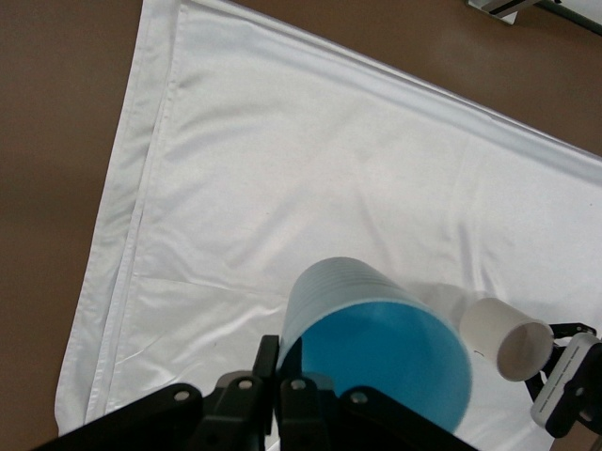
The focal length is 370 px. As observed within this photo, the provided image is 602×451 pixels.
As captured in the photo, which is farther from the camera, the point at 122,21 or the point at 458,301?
the point at 458,301

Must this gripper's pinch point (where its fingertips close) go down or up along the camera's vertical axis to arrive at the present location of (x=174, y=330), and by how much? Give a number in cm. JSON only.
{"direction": "down", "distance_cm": 8.4}

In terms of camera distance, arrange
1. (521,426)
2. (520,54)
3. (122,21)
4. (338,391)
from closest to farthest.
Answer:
(338,391)
(122,21)
(520,54)
(521,426)

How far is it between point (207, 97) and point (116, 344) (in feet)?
1.20

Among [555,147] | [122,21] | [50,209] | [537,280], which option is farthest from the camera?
[537,280]

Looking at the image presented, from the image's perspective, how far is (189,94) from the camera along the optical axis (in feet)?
1.51

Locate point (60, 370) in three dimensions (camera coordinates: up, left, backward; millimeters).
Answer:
(-198, 341, -506)

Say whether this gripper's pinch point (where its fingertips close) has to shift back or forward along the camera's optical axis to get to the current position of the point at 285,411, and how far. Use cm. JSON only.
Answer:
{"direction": "back", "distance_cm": 6.5}

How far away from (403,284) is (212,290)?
0.30 meters

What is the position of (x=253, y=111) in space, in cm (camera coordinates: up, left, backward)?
(15.7, 6.7, -48.2)

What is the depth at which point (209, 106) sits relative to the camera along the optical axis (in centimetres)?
47.0

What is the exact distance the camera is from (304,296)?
0.16 metres

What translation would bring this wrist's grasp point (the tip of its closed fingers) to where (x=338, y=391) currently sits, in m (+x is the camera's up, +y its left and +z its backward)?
(-0.020, -0.028, -0.019)

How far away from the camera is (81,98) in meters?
0.44

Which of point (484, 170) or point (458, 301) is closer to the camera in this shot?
point (484, 170)

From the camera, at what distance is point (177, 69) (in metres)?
0.45

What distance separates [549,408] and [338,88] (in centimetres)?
48.2

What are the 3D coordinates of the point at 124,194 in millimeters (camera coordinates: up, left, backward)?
(45, 234, -472)

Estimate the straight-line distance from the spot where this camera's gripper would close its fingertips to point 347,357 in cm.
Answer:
5.2

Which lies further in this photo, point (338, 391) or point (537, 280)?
point (537, 280)

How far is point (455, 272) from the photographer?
0.61 m

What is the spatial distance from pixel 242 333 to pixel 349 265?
0.41 m

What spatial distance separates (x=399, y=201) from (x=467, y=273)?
7.27 inches

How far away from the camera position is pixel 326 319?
0.722ft

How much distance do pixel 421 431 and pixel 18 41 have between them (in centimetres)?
54.9

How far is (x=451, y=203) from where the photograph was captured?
576 mm

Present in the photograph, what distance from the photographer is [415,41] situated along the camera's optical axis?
0.51 meters
